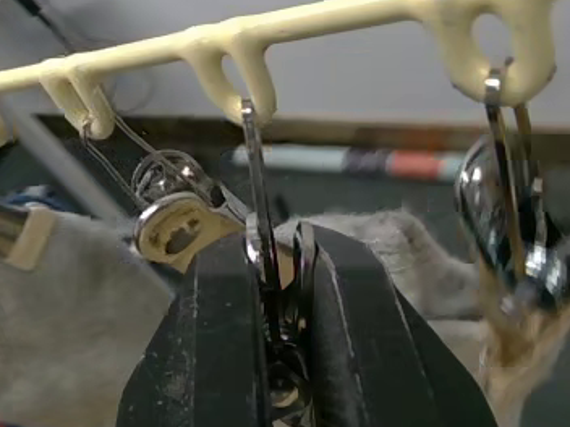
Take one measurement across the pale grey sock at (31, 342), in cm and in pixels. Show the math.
True size ≈ 8.3 cm
Endpoints: (0, 422), (82, 217)
Size in pixels = √((82 - 0)² + (422 - 217)²) = 221 px
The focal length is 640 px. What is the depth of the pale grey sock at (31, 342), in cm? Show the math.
Depth = focal length × true size / size in pixels = 640 × 8.3 / 221 = 24.0 cm
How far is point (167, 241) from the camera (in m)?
0.127
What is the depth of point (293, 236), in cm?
9.9
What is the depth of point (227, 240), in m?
0.093
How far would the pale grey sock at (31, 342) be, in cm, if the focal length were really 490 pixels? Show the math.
Depth = focal length × true size / size in pixels = 490 × 8.3 / 221 = 18.4 cm
